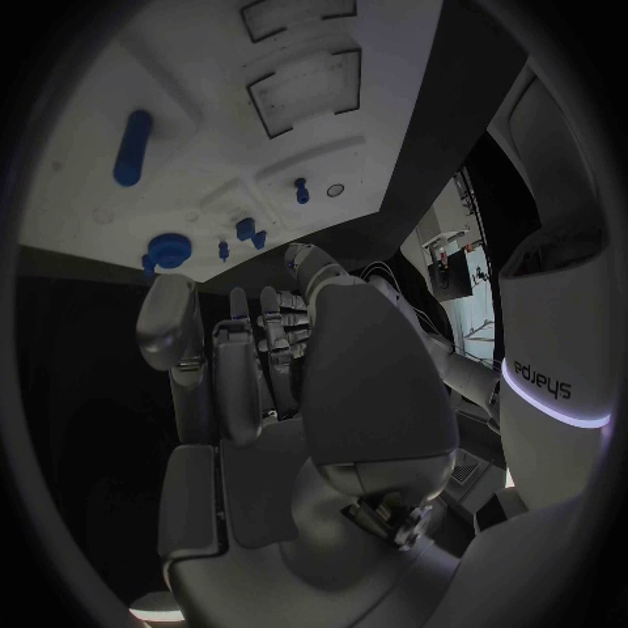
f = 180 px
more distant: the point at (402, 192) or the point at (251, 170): point at (402, 192)
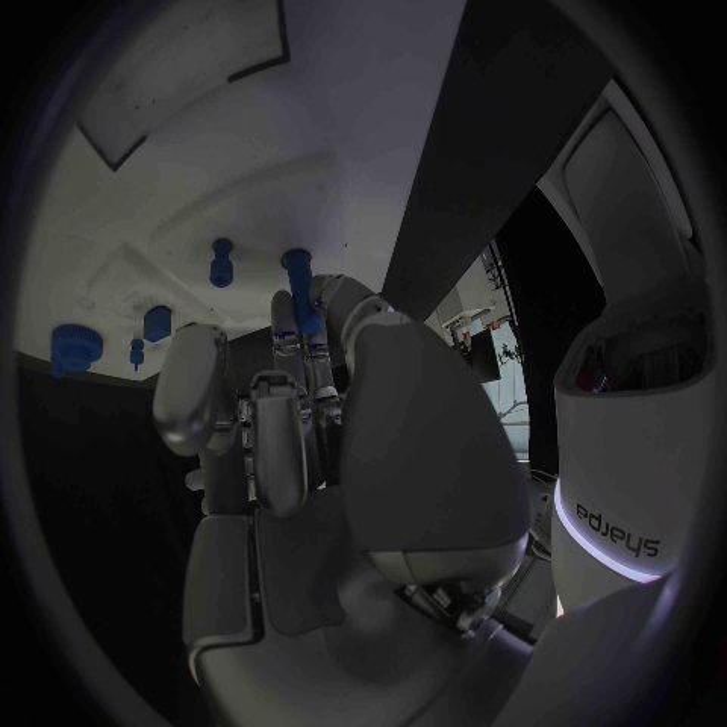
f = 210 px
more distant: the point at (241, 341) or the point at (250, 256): point at (241, 341)
